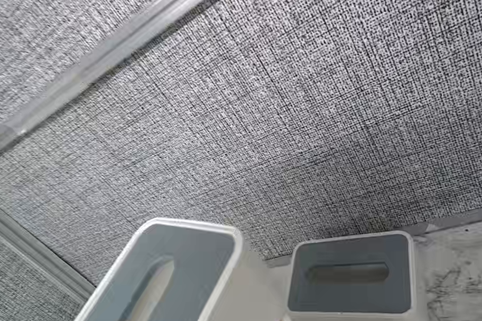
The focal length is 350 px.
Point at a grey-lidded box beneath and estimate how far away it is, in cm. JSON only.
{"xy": [351, 275], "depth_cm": 51.9}
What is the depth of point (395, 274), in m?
0.476
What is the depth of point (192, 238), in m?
0.257
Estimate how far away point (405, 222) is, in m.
0.595
